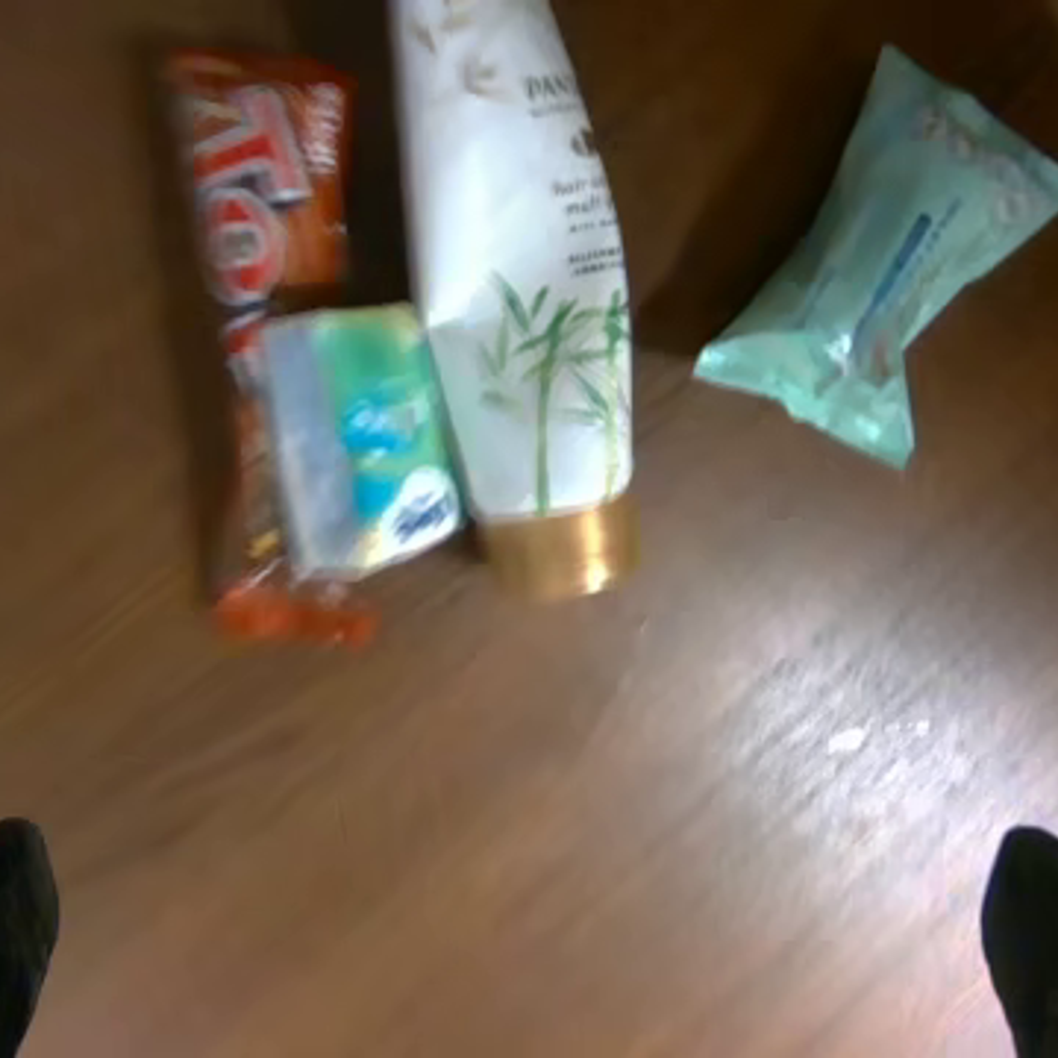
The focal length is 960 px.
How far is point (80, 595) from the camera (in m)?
0.29
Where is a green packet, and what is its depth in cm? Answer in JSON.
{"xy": [950, 189], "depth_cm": 30.0}
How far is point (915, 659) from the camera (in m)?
0.36
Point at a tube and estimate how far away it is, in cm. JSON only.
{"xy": [518, 274], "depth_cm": 26.9}
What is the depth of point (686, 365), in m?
0.33
